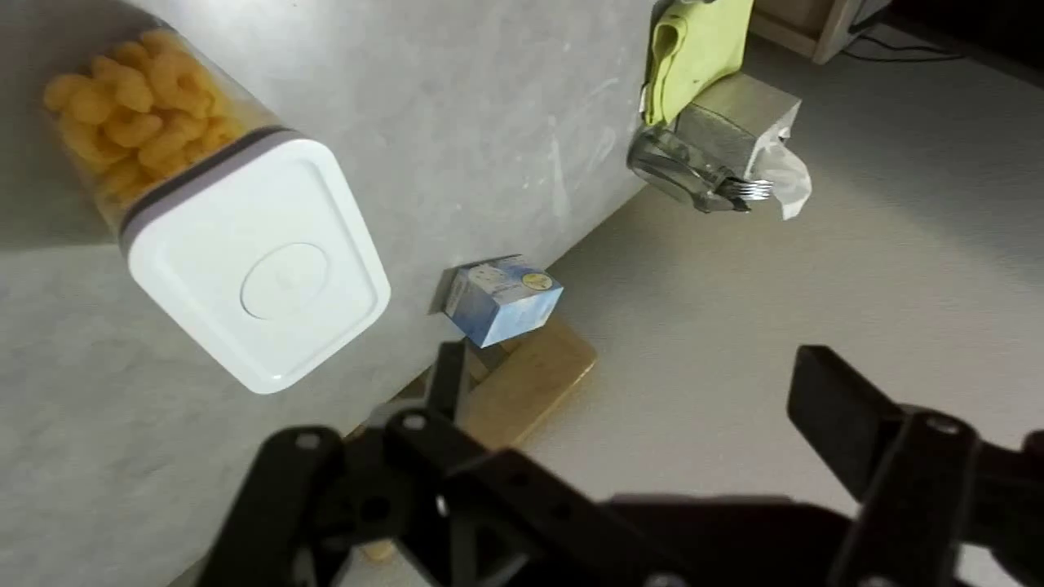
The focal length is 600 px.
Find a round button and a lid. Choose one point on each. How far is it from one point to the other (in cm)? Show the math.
Round button: pixel (284, 282), depth ≈ 32.0 cm
Lid: pixel (251, 253), depth ≈ 29.5 cm
Difference across the image ≈ 1.5 cm
Depth difference = 32.0 − 29.5 = 2.5 cm
Straight-line distance = √(difference across the image² + depth difference²) = √(1.5² + 2.5²) = 2.9 cm
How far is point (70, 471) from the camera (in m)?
0.51
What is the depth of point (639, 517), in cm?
9.1
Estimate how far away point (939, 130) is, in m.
1.06
